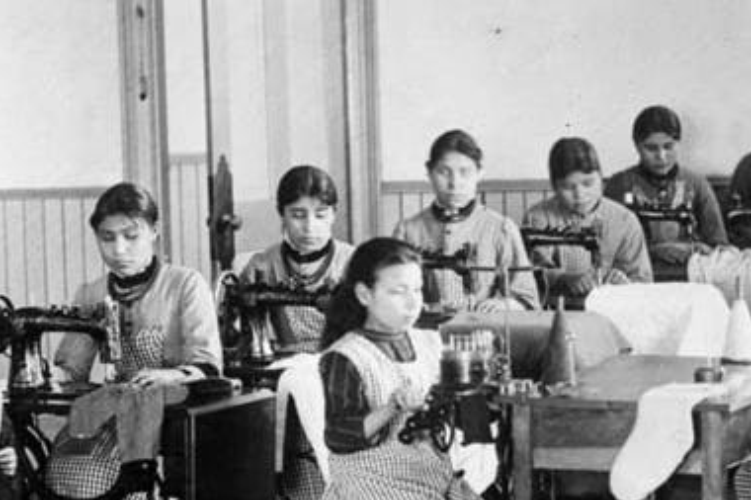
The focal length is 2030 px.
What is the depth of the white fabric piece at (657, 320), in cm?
538.7
